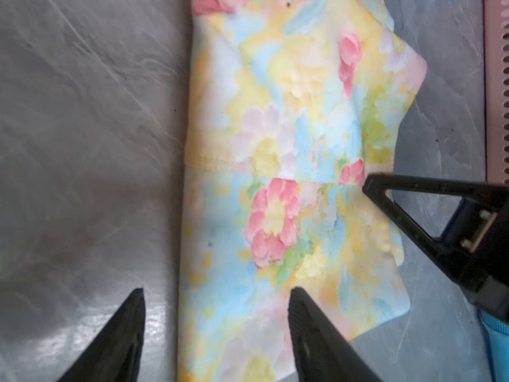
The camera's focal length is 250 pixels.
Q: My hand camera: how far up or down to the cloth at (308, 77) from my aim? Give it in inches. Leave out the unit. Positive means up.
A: 2.5
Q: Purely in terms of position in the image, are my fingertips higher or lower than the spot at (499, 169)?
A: lower
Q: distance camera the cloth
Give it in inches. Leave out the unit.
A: 5.5
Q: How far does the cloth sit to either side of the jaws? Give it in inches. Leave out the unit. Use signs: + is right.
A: 1.9
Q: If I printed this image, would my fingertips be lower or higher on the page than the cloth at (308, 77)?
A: lower
